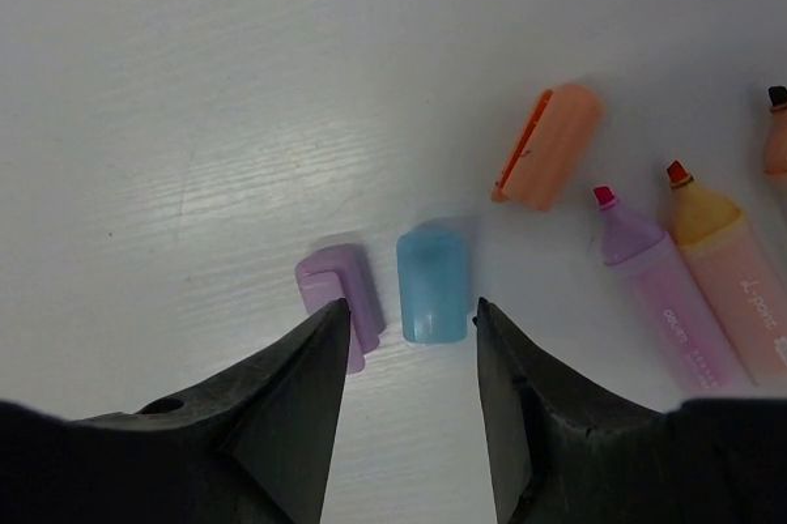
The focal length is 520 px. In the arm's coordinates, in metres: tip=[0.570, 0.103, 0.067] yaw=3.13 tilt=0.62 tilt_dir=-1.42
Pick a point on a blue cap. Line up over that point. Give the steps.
Blue cap: at (432, 252)
Going straight down, the gripper lands at: (424, 279)
Error right in the picture ≈ 0.003 m
Error up in the picture ≈ 0.009 m
Picture right, in the arm's axes = (cos(yaw), sin(yaw)) = (cos(3.13), sin(3.13)) = (-1.000, 0.012)
Picture up, in the arm's axes = (-sin(yaw), cos(yaw)) = (-0.012, -1.000)
Move = error right · picture right + error up · picture up = 0.003 · (-1.000, 0.012) + 0.009 · (-0.012, -1.000) = (-0.003, -0.009) m
Goal = tip + move = (0.570, 0.103) + (-0.003, -0.009) = (0.567, 0.094) m
Distance to move = √((-0.003)² + (-0.009)²) = 0.009 m
Lined up before moving (within 0.02 m)? 0.009 < 0.02, so yes
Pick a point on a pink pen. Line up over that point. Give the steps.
Pink pen: at (637, 248)
Going straight down, the gripper lands at: (424, 279)
Error right in the picture ≈ 0.072 m
Error up in the picture ≈ 0.011 m
Picture right, in the arm's axes = (cos(yaw), sin(yaw)) = (cos(3.13), sin(3.13)) = (-1.000, 0.012)
Picture up, in the arm's axes = (-sin(yaw), cos(yaw)) = (-0.012, -1.000)
Move = error right · picture right + error up · picture up = 0.072 · (-1.000, 0.012) + 0.011 · (-0.012, -1.000) = (-0.072, -0.010) m
Goal = tip + move = (0.570, 0.103) + (-0.072, -0.010) = (0.498, 0.093) m
Distance to move = √((-0.072)² + (-0.010)²) = 0.073 m
Lined up before moving (within 0.02 m)? 0.073 ≥ 0.02, so no
